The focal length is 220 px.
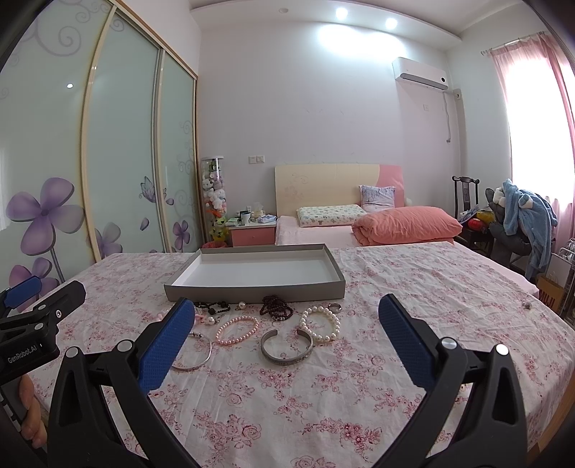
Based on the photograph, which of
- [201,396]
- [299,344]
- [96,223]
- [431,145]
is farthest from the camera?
[431,145]

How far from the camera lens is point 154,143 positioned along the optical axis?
1.419 meters

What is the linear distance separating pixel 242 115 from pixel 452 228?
2286 millimetres

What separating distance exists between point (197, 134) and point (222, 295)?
2.436 metres

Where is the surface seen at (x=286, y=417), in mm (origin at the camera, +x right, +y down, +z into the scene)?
(0, 173, 156)

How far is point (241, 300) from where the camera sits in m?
0.358

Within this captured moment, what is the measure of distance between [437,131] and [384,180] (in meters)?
1.186

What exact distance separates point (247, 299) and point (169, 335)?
289mm

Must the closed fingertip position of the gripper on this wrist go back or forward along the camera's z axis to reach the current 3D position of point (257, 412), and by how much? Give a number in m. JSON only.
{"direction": "forward", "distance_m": 0.034}

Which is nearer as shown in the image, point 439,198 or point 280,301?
point 280,301

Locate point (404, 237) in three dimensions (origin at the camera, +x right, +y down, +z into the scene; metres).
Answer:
(0.709, 0.024, 1.209)

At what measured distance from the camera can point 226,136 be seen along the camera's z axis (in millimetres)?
2257

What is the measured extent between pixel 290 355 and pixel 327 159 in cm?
235.3

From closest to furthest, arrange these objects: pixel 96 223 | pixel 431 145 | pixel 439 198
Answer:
pixel 96 223 → pixel 431 145 → pixel 439 198

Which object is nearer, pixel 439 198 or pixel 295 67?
pixel 295 67

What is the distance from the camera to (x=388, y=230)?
4.022 ft

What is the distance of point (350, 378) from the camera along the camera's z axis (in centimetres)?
19.8

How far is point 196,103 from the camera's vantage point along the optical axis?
6.991 feet

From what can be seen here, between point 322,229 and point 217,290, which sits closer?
point 217,290

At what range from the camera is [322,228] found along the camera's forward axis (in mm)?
1938

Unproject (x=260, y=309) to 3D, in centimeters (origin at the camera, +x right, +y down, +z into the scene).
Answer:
(-4.4, 12.3, 34.7)

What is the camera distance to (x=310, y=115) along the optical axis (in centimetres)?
221.5

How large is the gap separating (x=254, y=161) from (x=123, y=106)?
1541 mm

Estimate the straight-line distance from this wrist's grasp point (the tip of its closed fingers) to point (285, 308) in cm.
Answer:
22.9

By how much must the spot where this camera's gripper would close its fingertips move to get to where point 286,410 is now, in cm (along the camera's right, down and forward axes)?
(-0.1, 13.5, 3.5)

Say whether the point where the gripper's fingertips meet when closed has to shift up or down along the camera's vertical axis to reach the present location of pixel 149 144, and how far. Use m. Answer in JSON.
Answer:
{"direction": "up", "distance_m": 0.718}

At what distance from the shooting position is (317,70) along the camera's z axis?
2.065 m
